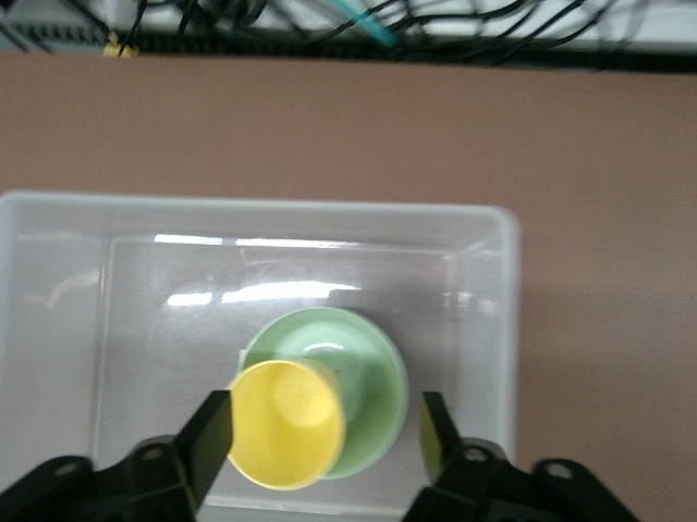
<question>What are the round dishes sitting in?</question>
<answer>They are sitting in a clear plastic bin.</answer>
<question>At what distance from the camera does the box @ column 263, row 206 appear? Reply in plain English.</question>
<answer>I'd estimate 10 inches.</answer>
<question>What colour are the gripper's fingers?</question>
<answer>The gripper's fingers are mostly black.</answer>
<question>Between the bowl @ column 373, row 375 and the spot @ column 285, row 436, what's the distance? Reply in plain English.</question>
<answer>Looks like 3 inches.</answer>
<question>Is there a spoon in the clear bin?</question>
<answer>No, there is no spoon in the bin.</answer>
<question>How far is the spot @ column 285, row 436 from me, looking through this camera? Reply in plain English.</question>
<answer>Estimated at 12 inches.</answer>
